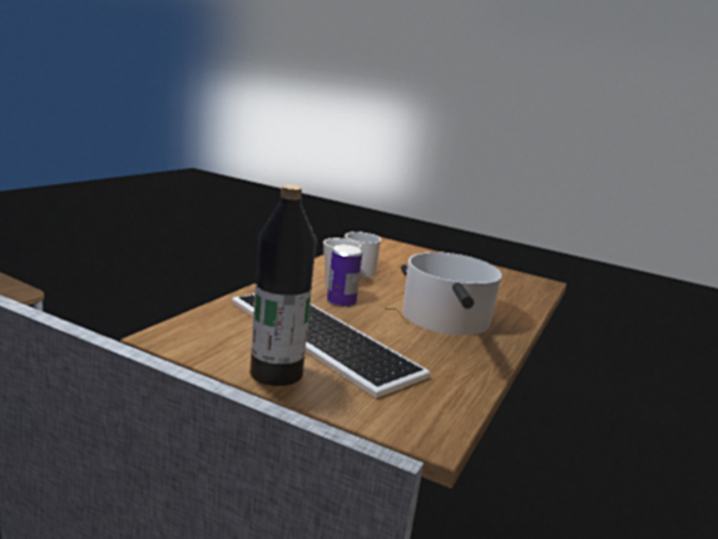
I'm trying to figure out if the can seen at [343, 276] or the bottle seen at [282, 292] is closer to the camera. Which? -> The bottle
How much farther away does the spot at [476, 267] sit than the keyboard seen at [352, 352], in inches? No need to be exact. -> Roughly 12 inches
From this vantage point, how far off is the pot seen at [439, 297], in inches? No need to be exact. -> Roughly 47 inches
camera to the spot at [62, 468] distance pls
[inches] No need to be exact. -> Roughly 32 inches
